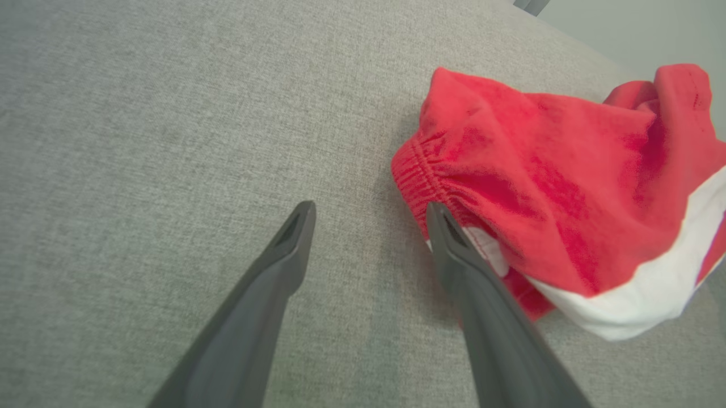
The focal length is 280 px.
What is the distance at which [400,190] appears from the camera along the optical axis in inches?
4.92

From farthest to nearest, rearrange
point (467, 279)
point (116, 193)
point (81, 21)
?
1. point (81, 21)
2. point (116, 193)
3. point (467, 279)

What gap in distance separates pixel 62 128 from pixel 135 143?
0.027m

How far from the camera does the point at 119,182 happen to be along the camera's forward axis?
0.100 meters

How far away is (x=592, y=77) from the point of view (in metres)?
0.263

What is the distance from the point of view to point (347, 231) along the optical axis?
120mm

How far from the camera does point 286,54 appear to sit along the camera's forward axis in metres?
0.149

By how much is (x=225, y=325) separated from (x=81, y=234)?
0.242 ft

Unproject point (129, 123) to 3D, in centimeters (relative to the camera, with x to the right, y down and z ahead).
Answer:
(-9.5, -3.0, 10.9)

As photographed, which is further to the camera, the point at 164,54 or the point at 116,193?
the point at 164,54

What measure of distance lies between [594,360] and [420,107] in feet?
0.528

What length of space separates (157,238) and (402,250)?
9.6cm

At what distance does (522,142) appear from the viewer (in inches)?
5.23

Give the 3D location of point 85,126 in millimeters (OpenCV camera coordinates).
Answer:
(-109, -28, 104)

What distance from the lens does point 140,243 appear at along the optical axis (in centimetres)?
9.6

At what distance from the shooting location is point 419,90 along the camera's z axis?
16.9cm

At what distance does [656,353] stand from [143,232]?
262mm

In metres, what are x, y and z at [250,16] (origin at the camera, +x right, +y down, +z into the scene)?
(-0.064, -0.102, 0.154)

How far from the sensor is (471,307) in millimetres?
72

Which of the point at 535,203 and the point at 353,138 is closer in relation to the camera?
the point at 535,203

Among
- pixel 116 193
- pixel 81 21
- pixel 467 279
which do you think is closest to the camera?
pixel 467 279

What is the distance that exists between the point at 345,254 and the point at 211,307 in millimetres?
52

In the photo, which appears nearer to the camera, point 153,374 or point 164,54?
point 153,374
